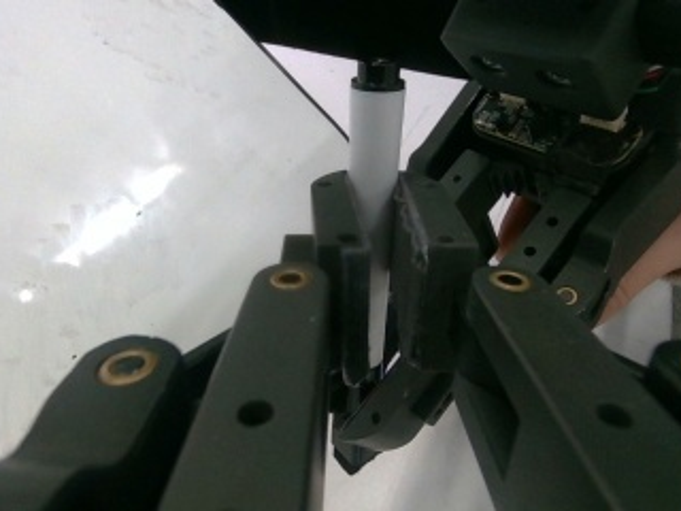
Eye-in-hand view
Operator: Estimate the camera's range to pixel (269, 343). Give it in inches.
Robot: 2.6 in
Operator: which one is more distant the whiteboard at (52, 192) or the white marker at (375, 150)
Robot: The whiteboard
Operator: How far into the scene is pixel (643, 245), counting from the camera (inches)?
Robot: 5.0 in
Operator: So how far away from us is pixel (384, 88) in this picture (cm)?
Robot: 9.9 cm
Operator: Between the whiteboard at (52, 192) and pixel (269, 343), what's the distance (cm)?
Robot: 17.7 cm
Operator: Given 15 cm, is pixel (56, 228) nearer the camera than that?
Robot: No
